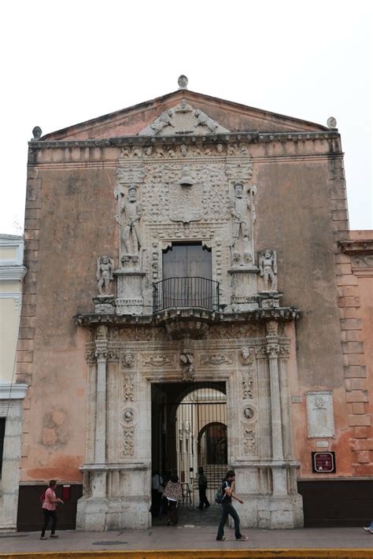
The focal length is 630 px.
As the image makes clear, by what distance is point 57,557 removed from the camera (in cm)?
1181

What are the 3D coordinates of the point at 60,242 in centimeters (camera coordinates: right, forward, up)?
(-353, 1764, 102)

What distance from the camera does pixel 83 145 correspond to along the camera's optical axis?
18.2 m

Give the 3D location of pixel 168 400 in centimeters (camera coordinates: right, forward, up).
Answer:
(-68, 2302, -441)

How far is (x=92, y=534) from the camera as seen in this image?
48.2 feet

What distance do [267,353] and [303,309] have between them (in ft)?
5.06

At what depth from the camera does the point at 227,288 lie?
1705 centimetres

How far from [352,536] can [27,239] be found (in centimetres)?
1117

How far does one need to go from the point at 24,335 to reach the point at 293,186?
27.8ft

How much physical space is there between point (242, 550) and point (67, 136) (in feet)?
40.2

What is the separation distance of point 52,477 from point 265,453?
5410 mm

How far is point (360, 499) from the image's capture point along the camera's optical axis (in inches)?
606

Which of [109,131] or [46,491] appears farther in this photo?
[109,131]

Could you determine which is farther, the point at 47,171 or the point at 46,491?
the point at 47,171

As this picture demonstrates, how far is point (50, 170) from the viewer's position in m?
18.2

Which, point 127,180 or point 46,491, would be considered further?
point 127,180

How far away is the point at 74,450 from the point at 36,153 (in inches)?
333

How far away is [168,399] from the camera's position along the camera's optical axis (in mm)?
22969

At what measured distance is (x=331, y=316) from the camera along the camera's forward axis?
54.6ft

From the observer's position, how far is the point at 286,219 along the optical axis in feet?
57.4

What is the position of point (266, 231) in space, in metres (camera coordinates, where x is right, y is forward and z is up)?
(2.21, 17.44, 1.32)
